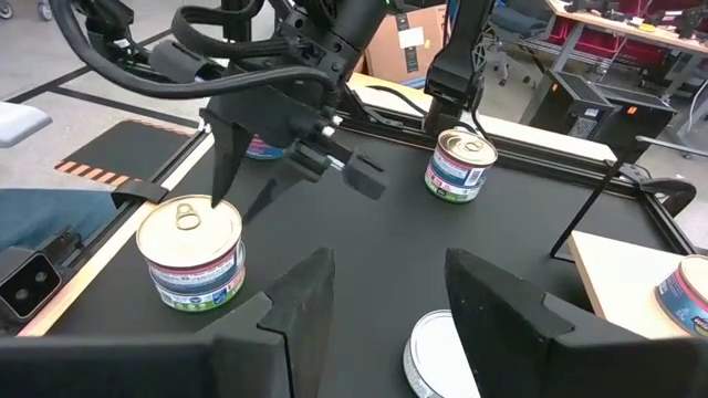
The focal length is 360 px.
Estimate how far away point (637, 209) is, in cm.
59.4
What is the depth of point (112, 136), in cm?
175.3
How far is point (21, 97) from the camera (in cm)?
186.3
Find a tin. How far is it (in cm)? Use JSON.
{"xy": [462, 159], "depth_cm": 47.7}
